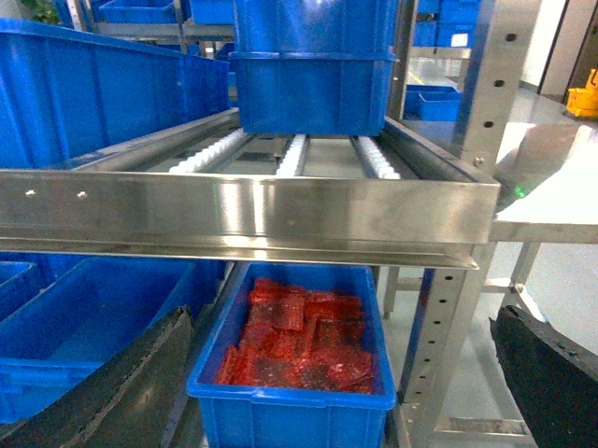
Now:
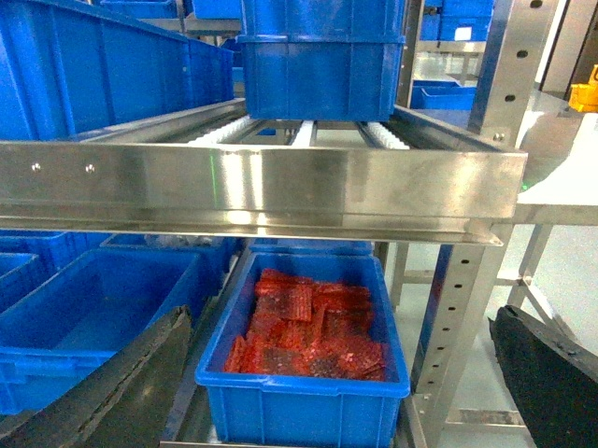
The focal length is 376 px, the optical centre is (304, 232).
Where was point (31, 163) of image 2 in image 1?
[26, 190]
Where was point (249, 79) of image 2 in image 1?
[242, 95]
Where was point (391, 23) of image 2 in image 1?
[381, 40]
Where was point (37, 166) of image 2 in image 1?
[32, 192]
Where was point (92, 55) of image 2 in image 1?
[87, 80]
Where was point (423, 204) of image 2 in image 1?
[402, 231]
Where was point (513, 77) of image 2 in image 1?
[490, 105]
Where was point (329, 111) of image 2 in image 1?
[320, 125]
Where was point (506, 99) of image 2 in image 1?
[485, 125]
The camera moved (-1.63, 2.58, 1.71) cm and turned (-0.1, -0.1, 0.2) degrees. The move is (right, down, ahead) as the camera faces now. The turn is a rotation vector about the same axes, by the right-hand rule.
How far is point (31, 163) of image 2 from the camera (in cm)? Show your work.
In image 1: (26, 190)
Lens distortion: small
Corrected for the turn = (26, 190) rotated by (0.1, 0.1, -0.2) degrees = (27, 190)
Parallax in y = 190 − 163 = 27 px
Pixels from centre = 190 − 232 = -42 px
Depth = (focal length × move down − pixels from centre × move ahead) ÷ parallax = (376 × 2.58 − (-42) × 1.71) ÷ 27 = (970.08 − (-71.82)) ÷ 27 = 1041.9 ÷ 27 = 38.6 cm
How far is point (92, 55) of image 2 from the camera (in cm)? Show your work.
In image 1: (87, 80)
Lens distortion: small
Corrected for the turn = (87, 80) rotated by (0.1, 0.1, -0.2) degrees = (87, 80)
Parallax in y = 80 − 55 = 25 px
Pixels from centre = 80 − 232 = -152 px
Depth = (focal length × move down − pixels from centre × move ahead) ÷ parallax = (376 × 2.58 − (-152) × 1.71) ÷ 25 = (970.08 − (-259.92)) ÷ 25 = 1230 ÷ 25 = 49.2 cm
